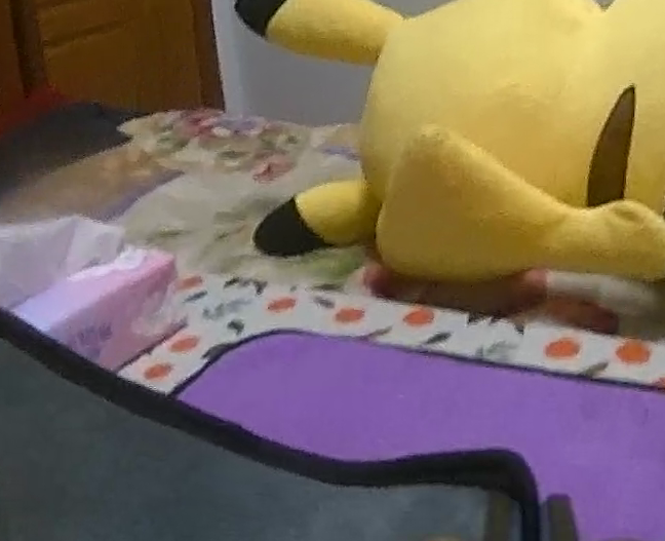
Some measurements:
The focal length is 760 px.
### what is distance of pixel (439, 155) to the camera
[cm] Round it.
46 centimeters

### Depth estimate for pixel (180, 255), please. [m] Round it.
0.74 meters

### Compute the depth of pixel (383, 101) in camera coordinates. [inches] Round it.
23 inches

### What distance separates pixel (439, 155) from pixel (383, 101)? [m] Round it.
0.13 meters

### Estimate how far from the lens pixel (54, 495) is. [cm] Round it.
25 centimeters

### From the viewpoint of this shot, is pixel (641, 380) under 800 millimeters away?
yes

